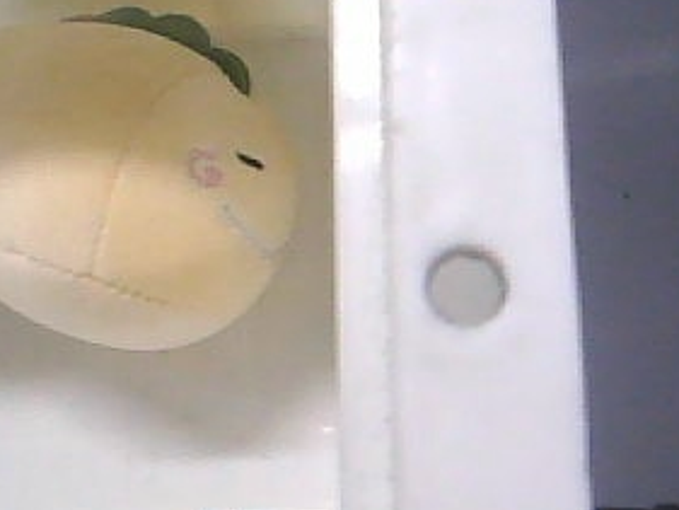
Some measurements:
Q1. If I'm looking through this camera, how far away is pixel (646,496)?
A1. Around 117.4 cm

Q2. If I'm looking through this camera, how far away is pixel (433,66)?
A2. Around 9.9 cm

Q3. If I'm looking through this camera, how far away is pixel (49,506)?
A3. Around 30.2 cm

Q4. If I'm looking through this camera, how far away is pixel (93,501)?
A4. Around 30.1 cm

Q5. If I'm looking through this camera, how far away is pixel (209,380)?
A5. Around 30.6 cm

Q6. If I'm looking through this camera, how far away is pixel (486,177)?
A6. Around 9.4 cm

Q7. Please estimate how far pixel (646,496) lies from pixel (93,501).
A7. Around 96.4 cm

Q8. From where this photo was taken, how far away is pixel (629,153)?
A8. Around 131.5 cm

